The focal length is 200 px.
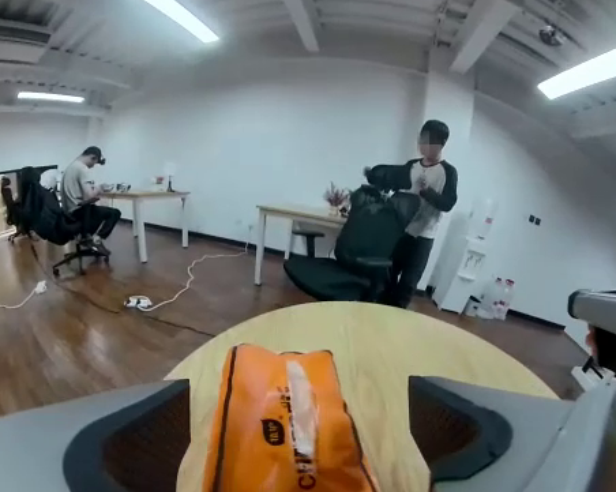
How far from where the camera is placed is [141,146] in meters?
2.701

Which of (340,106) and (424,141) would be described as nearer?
(424,141)

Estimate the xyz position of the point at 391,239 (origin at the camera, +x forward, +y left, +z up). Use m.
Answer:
(1.303, -0.545, 0.053)

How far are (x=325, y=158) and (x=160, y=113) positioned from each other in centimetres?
263.0

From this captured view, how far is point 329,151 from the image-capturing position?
2286mm

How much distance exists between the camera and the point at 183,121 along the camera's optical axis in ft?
8.254

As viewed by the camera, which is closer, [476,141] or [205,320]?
[205,320]

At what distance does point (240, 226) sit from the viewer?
8.997ft

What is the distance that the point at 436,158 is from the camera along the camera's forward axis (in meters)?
1.224

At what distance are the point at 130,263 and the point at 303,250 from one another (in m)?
2.055

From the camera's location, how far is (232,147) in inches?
98.09

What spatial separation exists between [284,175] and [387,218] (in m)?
1.544

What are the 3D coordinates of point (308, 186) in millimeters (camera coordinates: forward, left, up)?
(2425, -8, 708)

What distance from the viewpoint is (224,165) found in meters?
2.565

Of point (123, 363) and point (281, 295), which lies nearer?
point (123, 363)

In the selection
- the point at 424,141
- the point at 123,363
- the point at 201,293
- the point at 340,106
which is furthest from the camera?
the point at 340,106

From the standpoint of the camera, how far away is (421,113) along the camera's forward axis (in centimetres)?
197.0

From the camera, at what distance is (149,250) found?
7.503ft

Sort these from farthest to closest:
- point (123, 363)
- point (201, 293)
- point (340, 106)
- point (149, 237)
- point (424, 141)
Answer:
point (149, 237) > point (340, 106) > point (201, 293) > point (424, 141) > point (123, 363)

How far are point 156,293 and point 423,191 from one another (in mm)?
2211

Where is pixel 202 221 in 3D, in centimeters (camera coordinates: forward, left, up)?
(283.0, 152.4, 38.7)

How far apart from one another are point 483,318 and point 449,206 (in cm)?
193.2

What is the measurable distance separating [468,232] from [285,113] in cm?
250.4
